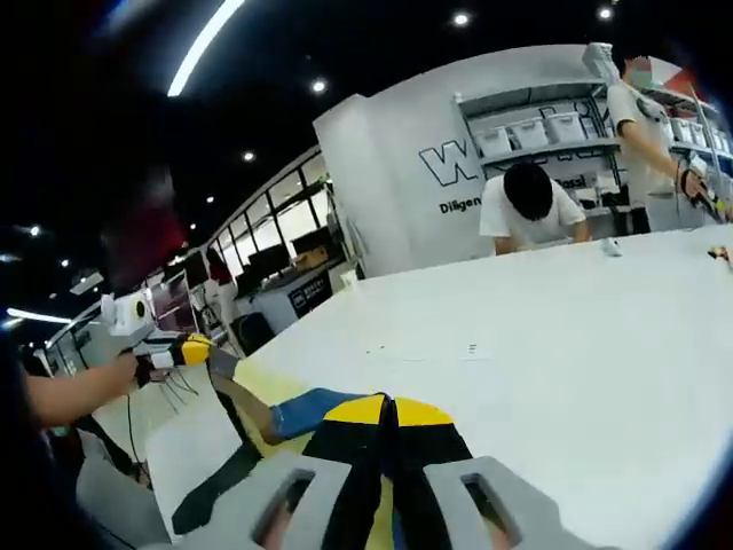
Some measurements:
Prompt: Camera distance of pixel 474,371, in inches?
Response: roughly 13.8 inches

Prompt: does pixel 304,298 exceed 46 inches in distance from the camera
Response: yes

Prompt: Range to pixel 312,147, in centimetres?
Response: roughly 340.8 centimetres

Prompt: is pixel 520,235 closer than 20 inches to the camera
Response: no

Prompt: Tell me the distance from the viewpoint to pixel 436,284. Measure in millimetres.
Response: roughly 810 millimetres

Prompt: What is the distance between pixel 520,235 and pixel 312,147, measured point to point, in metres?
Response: roughly 3.627 metres

